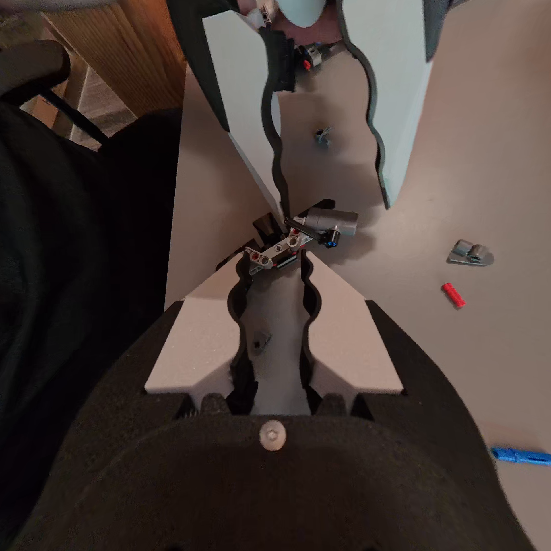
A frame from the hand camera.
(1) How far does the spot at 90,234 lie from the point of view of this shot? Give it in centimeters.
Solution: 16.5 centimeters
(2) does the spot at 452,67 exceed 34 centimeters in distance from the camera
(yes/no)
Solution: no
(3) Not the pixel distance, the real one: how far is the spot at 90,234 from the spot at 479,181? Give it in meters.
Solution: 0.272 meters
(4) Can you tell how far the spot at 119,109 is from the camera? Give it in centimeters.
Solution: 149.0 centimeters
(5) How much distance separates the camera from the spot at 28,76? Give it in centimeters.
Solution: 31.9 centimeters
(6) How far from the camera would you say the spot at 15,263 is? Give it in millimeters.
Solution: 125 millimeters
